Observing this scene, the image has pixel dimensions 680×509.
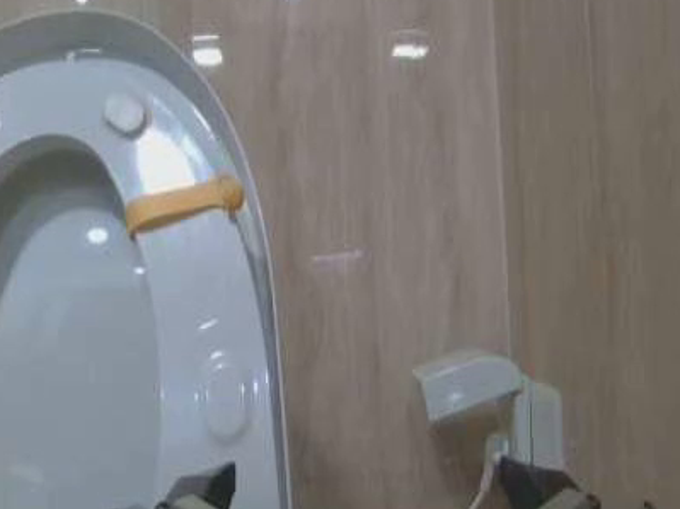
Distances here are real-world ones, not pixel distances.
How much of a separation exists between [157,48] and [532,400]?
48.0 cm

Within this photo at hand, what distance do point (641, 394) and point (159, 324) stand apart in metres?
0.408

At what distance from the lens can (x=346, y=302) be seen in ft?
2.439

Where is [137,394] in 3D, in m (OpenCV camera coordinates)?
(-0.170, 0.088, 0.456)

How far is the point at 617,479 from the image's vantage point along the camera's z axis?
0.512m

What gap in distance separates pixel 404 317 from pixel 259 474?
0.406 meters

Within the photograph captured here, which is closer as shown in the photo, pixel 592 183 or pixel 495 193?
pixel 592 183

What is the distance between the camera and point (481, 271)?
75.0 centimetres

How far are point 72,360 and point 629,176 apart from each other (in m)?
0.498

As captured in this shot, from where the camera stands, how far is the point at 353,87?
780 mm

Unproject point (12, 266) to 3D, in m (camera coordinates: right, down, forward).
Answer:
(-0.282, 0.008, 0.477)

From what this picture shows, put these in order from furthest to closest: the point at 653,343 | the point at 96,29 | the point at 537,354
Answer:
the point at 537,354 → the point at 96,29 → the point at 653,343

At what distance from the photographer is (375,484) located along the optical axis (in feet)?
2.346

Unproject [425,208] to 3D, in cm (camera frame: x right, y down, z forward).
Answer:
(11.7, -4.6, 76.1)

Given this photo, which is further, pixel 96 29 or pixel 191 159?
pixel 96 29

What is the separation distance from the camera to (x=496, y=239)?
2.486 ft

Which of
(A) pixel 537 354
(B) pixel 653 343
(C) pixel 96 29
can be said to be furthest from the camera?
(A) pixel 537 354

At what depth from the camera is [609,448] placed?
1.736 feet

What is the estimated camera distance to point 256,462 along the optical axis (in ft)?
1.198

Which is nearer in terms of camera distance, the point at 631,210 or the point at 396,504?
the point at 631,210

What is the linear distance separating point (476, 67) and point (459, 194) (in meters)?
0.141

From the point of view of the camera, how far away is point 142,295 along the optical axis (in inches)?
18.58

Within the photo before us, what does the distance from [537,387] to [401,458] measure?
0.639 feet
